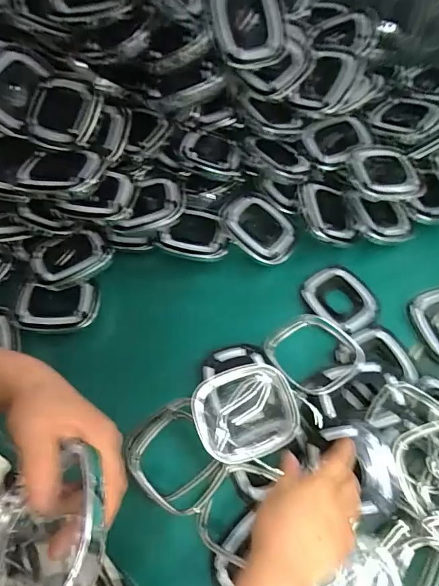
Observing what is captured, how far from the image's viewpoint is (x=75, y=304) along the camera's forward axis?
574 mm

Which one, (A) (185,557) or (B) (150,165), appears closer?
(A) (185,557)

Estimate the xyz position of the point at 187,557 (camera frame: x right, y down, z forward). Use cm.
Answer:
(-3.7, 30.2, 43.4)

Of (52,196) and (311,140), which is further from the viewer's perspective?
(311,140)

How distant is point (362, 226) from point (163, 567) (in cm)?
53.0

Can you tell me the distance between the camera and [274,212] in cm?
64.0

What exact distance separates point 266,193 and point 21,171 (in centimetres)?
35.8

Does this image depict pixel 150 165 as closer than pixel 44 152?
No

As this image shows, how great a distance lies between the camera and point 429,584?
0.398 metres

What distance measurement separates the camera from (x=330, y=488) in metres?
0.340

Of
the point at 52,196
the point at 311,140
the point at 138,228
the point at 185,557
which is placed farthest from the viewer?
the point at 311,140

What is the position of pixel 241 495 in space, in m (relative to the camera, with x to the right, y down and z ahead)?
(0.027, 0.247, 0.465)

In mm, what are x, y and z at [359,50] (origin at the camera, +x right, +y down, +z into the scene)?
(216, -368, 619)

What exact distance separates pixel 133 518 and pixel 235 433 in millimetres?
154

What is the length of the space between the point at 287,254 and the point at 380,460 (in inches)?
12.43

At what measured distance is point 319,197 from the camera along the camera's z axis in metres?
0.618

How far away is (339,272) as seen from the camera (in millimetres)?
594

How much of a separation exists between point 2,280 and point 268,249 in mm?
407

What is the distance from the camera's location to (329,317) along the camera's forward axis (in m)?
0.565

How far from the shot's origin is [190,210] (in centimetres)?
64.7

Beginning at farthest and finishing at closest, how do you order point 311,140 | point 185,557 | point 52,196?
point 311,140
point 52,196
point 185,557

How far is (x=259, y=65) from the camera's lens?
572mm

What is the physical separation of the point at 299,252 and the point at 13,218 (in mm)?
429
